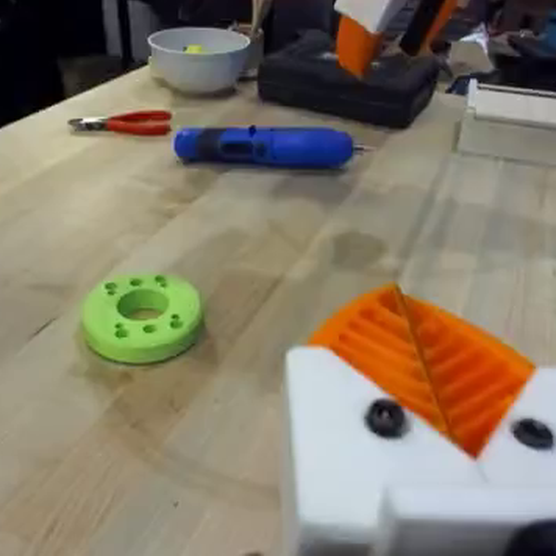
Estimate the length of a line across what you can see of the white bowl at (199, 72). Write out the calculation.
Physical size ~ 13.7 cm
Edges: (152, 60), (245, 60)
Size in the image = 245 - 152 = 93 px
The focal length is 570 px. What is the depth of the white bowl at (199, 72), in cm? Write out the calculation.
Distance from the camera = focal length * physical size / size in the image = 570 * 13.7 / 93 = 84.0 cm
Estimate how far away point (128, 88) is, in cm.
88.2
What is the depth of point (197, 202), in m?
0.59
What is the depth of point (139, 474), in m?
0.33
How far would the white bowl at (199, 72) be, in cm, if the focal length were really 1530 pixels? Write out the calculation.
Distance from the camera = focal length * physical size / size in the image = 1530 * 13.7 / 93 = 225.4 cm
